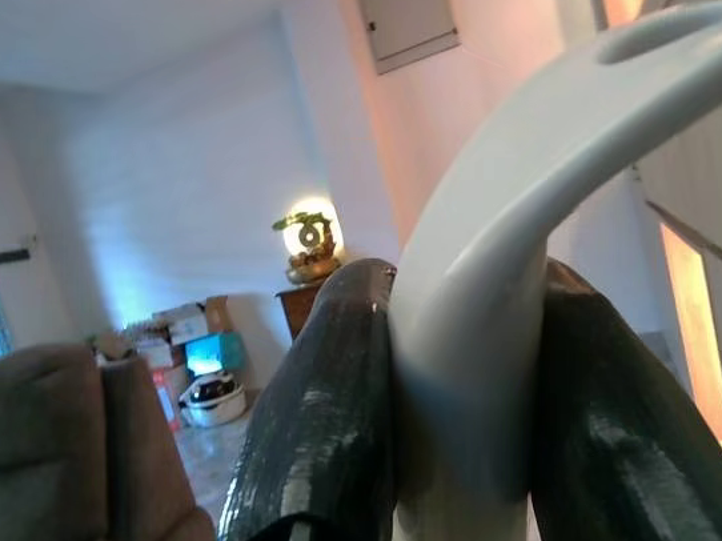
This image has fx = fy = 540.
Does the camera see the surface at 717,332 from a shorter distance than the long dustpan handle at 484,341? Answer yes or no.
no

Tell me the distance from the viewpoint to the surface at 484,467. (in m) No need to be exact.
Approximately 0.07 m.

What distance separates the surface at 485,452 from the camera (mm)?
It's roughly 67 mm from the lens.

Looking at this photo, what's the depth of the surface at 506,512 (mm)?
Looks like 73 mm.

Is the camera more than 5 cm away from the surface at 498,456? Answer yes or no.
yes

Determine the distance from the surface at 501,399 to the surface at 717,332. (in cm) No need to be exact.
They're about 117 cm apart.

